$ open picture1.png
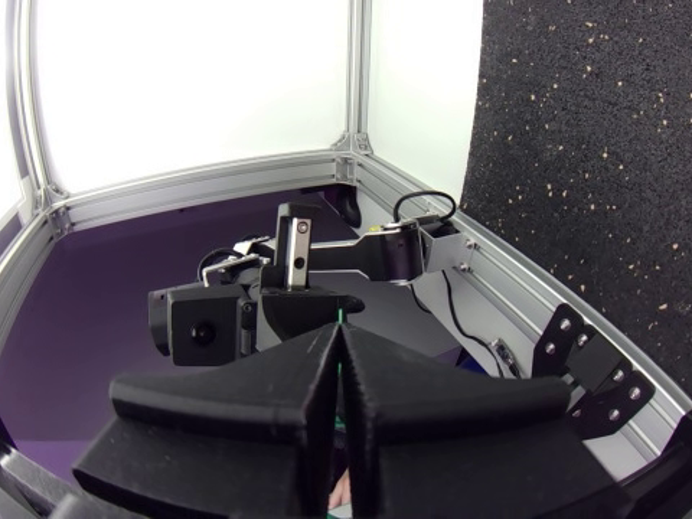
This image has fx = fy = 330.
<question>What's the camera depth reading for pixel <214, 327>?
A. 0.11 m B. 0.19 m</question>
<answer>B.</answer>
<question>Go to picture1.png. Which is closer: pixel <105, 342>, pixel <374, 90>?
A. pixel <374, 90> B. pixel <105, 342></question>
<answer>A.</answer>
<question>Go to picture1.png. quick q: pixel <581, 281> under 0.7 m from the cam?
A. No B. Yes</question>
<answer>B.</answer>
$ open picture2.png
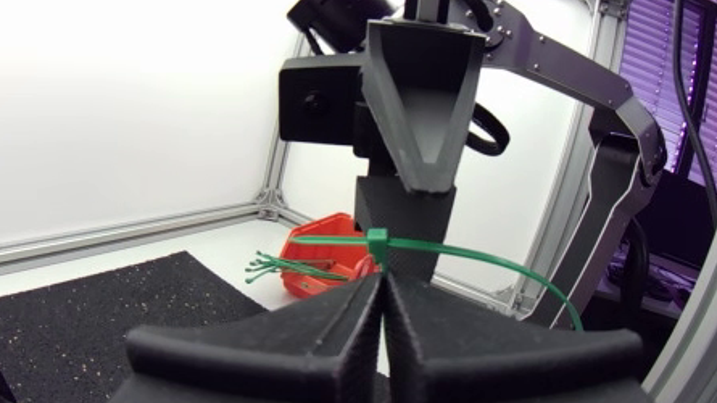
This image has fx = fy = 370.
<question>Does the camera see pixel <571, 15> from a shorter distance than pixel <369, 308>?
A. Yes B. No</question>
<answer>B.</answer>
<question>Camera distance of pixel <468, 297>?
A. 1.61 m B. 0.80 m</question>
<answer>B.</answer>
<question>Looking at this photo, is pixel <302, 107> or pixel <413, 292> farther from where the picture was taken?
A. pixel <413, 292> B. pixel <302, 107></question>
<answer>B.</answer>
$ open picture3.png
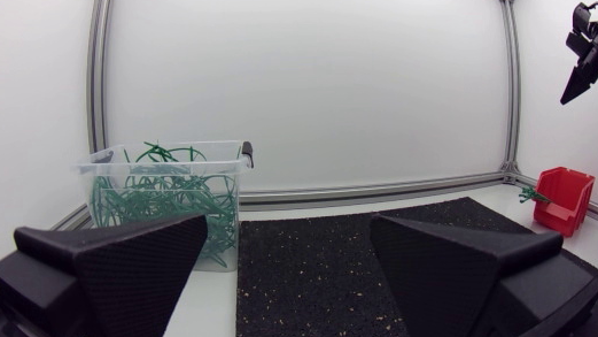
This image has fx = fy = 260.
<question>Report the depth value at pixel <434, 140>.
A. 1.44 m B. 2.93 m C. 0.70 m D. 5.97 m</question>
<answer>C.</answer>
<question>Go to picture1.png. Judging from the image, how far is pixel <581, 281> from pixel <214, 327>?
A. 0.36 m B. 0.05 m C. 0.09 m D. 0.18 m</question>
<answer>A.</answer>
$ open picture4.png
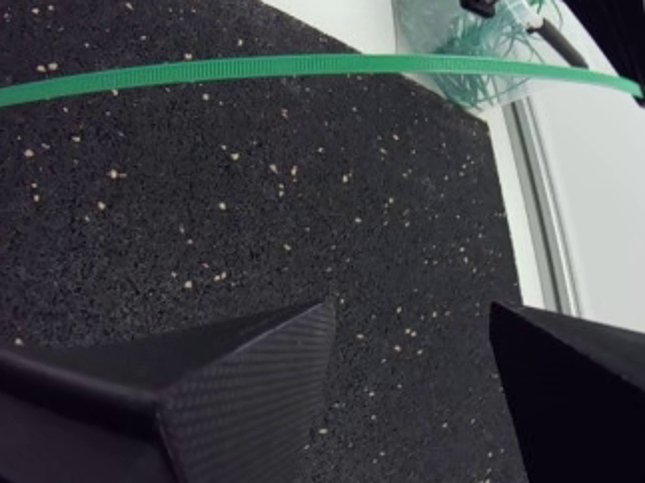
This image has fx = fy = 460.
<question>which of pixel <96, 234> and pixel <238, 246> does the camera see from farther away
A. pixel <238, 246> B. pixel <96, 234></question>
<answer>A.</answer>
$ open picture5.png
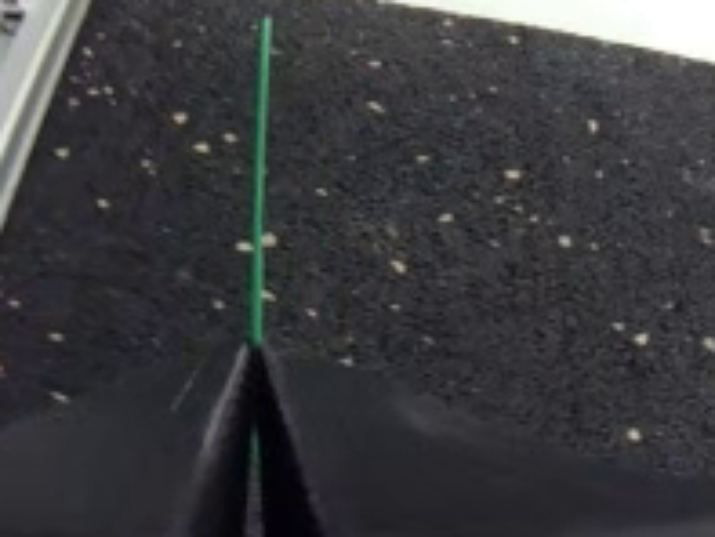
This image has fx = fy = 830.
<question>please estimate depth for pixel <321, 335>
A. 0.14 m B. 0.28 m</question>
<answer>B.</answer>
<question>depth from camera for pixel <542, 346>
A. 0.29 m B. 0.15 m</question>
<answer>A.</answer>
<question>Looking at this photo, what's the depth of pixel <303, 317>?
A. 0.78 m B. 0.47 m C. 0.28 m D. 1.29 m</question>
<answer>C.</answer>
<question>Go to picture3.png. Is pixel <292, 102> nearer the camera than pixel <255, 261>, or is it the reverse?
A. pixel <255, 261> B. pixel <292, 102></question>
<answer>A.</answer>
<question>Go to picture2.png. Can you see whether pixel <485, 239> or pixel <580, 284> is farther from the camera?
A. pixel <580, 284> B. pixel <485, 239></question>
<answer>B.</answer>
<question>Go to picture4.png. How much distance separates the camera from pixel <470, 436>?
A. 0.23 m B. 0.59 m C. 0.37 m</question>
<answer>C.</answer>
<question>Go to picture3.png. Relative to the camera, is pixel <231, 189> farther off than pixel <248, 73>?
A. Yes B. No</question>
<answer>B.</answer>
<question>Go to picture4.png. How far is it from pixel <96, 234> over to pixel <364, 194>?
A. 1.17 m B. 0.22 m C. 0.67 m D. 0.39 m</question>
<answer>B.</answer>
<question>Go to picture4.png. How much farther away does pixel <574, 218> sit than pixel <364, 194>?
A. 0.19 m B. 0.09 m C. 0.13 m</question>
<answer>A.</answer>
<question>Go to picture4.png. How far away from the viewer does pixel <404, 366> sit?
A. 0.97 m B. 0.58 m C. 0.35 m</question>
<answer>C.</answer>
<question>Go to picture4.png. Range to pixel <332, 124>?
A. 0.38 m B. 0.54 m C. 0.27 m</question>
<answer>A.</answer>
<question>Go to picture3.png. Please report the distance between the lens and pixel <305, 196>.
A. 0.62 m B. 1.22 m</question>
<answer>A.</answer>
